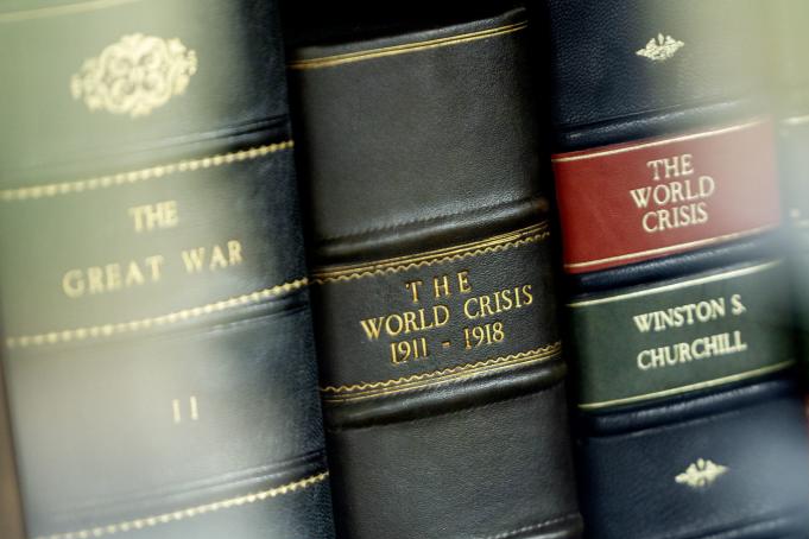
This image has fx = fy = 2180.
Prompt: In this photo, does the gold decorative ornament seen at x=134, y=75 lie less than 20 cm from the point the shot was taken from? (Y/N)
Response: N

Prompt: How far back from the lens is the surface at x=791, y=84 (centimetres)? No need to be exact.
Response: ~44 cm

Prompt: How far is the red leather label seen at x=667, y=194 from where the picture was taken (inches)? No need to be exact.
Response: ~17 in

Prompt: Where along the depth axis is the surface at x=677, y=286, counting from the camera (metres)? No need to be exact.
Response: ~0.45 m

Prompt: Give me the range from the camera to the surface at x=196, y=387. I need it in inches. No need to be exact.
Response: ~16 in

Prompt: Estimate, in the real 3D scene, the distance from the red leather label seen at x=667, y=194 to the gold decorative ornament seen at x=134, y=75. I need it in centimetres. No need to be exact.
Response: ~11 cm

